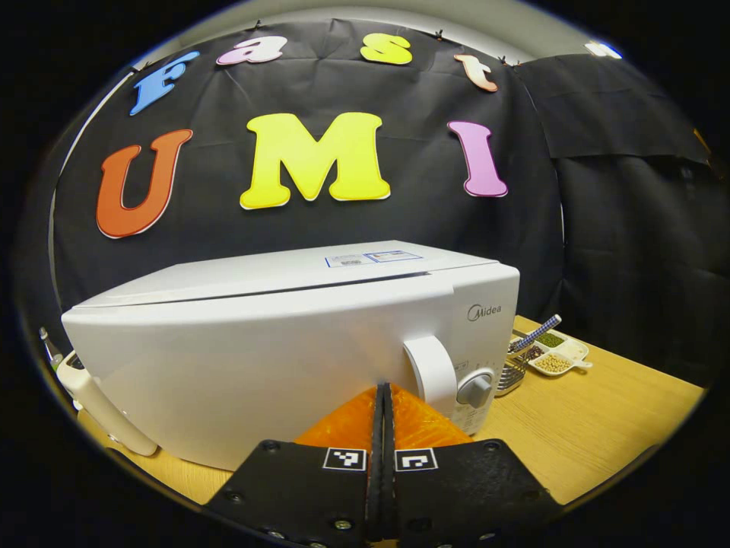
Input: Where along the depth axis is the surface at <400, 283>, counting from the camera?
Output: The surface at <400, 283> sits about 0.138 m away.
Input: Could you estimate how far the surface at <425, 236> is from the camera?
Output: The depth is 0.585 m.
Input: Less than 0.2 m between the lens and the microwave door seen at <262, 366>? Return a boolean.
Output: True
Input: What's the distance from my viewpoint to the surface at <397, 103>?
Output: It's 0.527 m away.
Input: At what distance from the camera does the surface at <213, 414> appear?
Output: Roughly 0.116 m from the viewpoint.
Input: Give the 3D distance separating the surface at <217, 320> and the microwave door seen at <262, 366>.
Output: ~0.037 m
